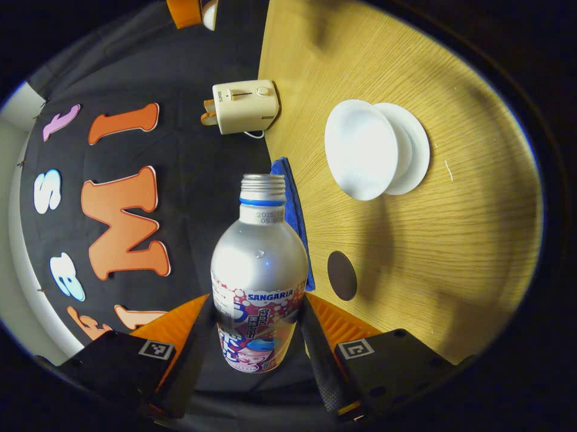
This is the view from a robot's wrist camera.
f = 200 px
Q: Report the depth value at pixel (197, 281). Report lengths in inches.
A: Roughly 18.4 in from the viewpoint.
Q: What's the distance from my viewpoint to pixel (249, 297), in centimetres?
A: Roughly 9.4 cm from the viewpoint.
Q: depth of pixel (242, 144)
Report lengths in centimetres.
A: Depth: 57.1 cm.
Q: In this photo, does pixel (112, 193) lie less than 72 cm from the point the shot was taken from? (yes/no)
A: yes
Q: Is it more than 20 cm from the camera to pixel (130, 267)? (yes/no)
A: yes
